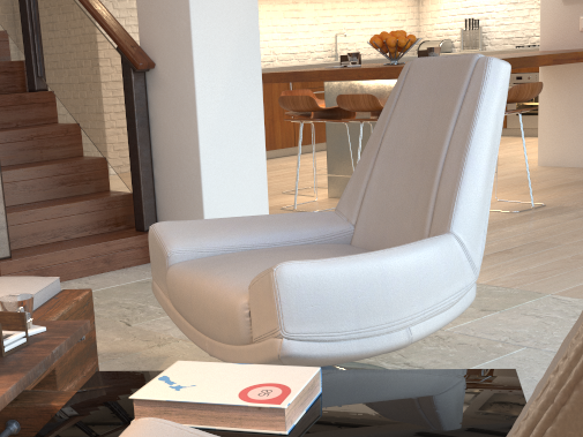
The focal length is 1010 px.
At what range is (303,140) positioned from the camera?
1075cm

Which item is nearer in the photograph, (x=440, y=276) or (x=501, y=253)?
(x=440, y=276)

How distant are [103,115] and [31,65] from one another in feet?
2.40

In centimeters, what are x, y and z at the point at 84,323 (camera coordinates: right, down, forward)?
(-54, 28, 260)

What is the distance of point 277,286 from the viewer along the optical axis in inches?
98.4

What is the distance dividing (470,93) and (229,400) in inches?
58.2

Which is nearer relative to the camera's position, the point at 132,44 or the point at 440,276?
the point at 440,276

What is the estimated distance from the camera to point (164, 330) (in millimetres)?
3978

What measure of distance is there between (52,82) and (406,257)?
3751 mm

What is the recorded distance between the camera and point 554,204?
6.58 metres

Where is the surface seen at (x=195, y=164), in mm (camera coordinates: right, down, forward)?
(-489, -272, 5146)

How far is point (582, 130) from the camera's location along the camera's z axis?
27.2 ft

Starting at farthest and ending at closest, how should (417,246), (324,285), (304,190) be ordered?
(304,190) → (417,246) → (324,285)

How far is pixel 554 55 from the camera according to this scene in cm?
686

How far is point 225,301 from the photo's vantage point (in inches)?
108

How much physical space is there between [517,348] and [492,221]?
2.61 metres

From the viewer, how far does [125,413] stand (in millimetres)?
2021

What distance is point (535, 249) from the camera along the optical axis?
5.20m

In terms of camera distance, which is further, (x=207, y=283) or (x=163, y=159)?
(x=163, y=159)

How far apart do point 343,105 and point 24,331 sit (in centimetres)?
434

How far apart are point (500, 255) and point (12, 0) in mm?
3264

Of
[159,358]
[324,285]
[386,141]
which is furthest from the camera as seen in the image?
[159,358]

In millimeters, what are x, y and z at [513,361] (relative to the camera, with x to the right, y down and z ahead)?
(732, 478, 3387)
